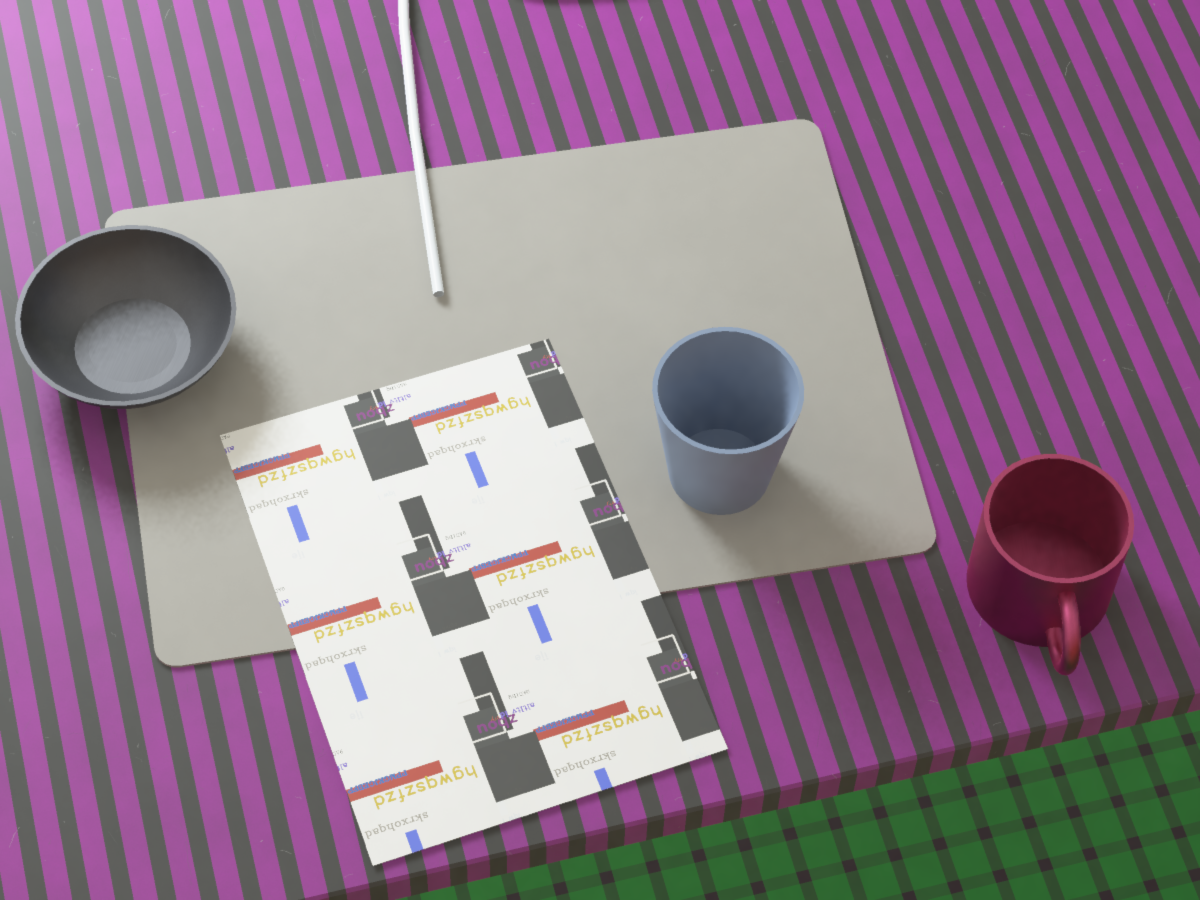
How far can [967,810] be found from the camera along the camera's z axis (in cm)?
257.6

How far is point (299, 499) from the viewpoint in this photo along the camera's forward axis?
1.69 m

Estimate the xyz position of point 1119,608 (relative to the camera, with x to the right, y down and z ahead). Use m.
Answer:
(0.303, 0.093, 1.668)

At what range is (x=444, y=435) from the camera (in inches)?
67.66

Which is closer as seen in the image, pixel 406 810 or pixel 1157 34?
pixel 406 810

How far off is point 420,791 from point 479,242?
38.0 cm

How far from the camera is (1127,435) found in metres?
1.73

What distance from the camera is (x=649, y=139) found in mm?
1842

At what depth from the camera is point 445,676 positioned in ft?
5.36

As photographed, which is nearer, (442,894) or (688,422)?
(688,422)

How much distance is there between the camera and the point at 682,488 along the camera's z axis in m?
1.68

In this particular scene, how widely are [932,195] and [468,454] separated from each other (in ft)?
1.16

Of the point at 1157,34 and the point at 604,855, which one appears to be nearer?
the point at 1157,34

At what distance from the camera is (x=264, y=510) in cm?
168.8

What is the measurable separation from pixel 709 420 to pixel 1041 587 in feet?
0.77

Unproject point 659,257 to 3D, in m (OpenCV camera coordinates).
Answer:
(0.037, -0.121, 1.792)

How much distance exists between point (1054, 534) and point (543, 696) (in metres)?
0.32
